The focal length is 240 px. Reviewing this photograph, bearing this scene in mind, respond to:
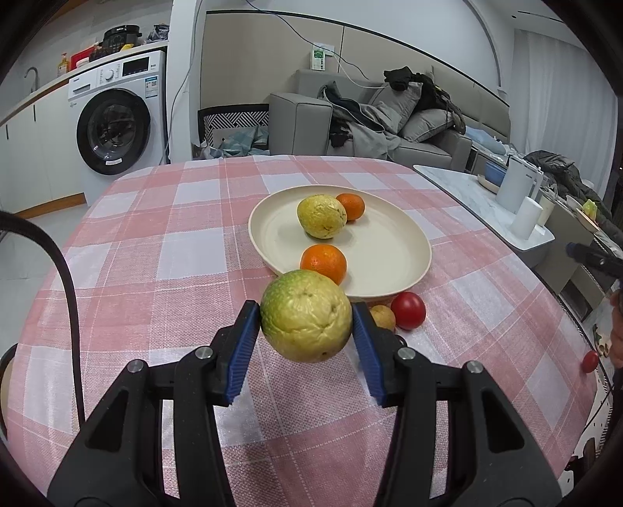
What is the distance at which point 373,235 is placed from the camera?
0.284 m

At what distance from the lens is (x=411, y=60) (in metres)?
1.582

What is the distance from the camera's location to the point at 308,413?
124mm

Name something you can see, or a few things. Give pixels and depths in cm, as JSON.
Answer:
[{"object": "green fruit", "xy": [305, 316], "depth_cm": 9.9}, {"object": "plate", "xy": [389, 250], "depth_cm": 26.4}, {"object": "tablecloth", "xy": [155, 250], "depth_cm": 22.6}]

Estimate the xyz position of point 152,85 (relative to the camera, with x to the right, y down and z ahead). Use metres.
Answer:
(-0.757, -0.784, 0.809)

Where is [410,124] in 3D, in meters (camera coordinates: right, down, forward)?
(0.746, -0.844, 1.434)

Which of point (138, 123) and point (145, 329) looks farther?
point (138, 123)

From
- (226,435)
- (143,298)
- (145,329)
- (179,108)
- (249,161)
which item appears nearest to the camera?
(226,435)

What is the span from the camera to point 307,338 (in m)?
0.097

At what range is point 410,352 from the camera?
0.076 metres

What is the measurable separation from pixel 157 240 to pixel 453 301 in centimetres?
33.1

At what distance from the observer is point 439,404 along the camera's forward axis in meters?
0.124

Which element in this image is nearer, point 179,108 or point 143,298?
point 143,298

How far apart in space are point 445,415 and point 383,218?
0.809 ft

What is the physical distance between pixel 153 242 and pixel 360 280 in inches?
9.02

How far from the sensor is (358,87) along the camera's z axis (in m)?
1.492

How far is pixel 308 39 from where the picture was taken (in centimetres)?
132.0

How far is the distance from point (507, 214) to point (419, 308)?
0.895 meters
